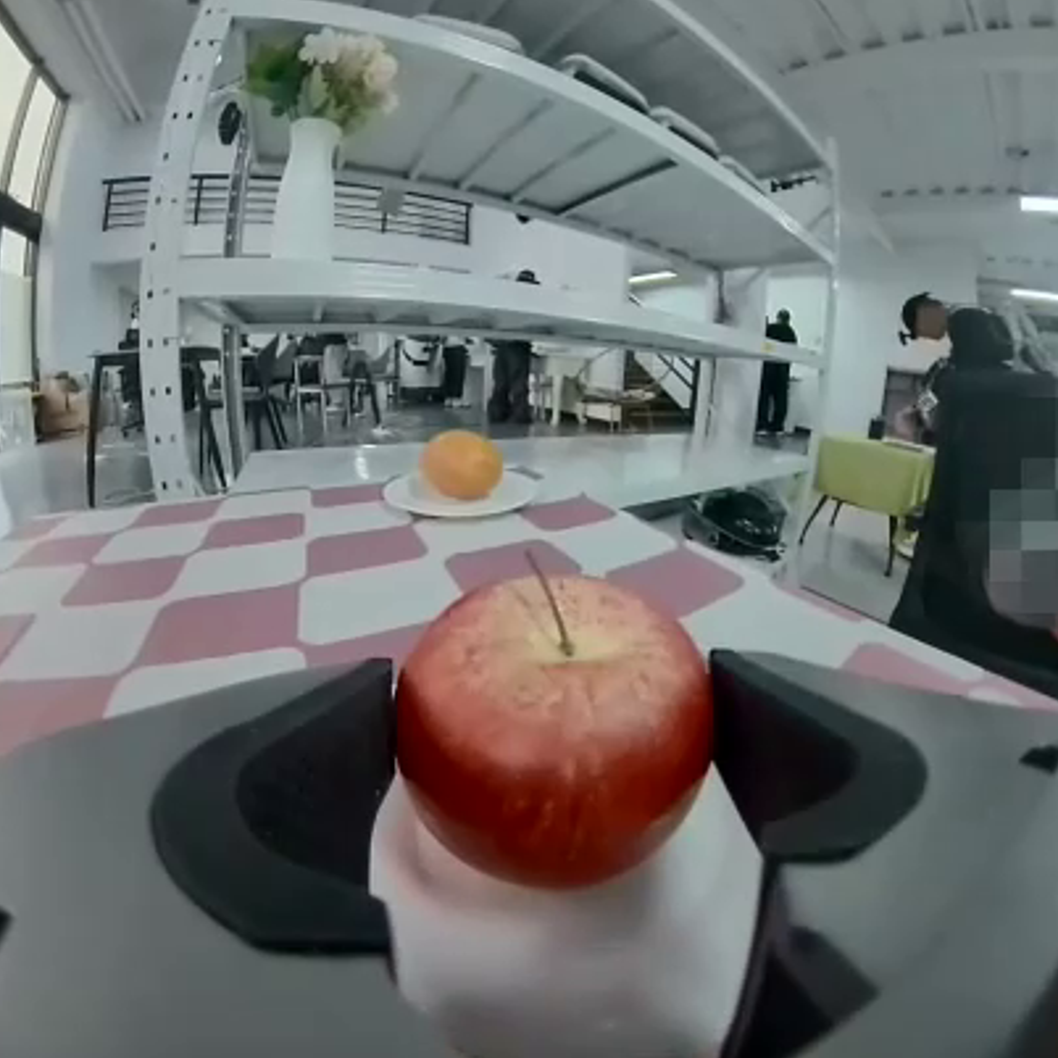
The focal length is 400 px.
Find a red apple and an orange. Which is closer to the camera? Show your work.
Red apple: at (551, 767), depth ≈ 5.9 cm
Orange: at (464, 464), depth ≈ 36.1 cm
Comparison: 5.9 < 36.1
Closer: red apple
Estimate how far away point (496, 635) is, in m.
0.08
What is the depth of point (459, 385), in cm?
527.1
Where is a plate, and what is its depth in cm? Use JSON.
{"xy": [403, 490], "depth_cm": 38.0}
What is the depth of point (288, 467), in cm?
80.4
